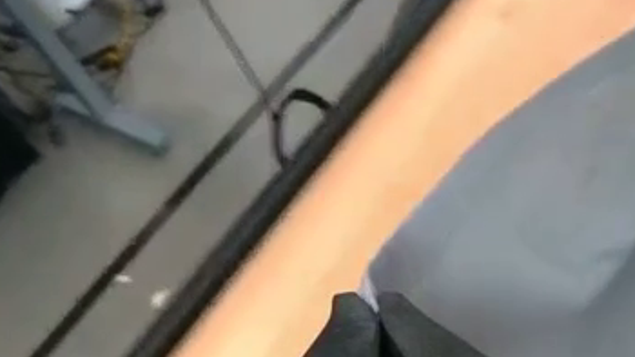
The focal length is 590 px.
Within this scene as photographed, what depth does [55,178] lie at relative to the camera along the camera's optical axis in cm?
220.8

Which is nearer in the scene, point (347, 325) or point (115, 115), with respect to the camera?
point (347, 325)

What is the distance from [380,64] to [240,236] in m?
0.208

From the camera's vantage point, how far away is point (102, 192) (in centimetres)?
205.1

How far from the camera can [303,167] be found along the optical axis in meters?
0.498

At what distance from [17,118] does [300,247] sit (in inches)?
87.39

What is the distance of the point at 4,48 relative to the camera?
2.463m

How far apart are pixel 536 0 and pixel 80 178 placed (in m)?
1.924

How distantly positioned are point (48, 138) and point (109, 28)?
1.891 ft

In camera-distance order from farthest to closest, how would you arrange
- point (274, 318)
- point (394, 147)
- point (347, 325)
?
point (394, 147) > point (274, 318) > point (347, 325)

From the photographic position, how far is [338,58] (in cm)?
211.6

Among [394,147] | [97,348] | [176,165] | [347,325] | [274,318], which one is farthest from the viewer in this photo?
[176,165]

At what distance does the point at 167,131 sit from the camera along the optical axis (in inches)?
84.80

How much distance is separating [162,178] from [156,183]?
26 mm

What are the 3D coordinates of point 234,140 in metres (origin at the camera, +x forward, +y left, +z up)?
(2.000, 0.279, 0.124)

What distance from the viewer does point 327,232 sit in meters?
0.453

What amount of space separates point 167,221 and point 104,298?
11.80 inches

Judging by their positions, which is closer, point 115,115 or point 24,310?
point 24,310

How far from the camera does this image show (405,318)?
0.090 meters

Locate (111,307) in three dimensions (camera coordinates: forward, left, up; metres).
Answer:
(1.675, 0.599, -0.375)

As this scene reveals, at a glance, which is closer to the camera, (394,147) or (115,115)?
(394,147)

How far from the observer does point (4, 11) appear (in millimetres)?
1842

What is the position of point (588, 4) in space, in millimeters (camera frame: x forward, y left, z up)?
(537, -241, 154)
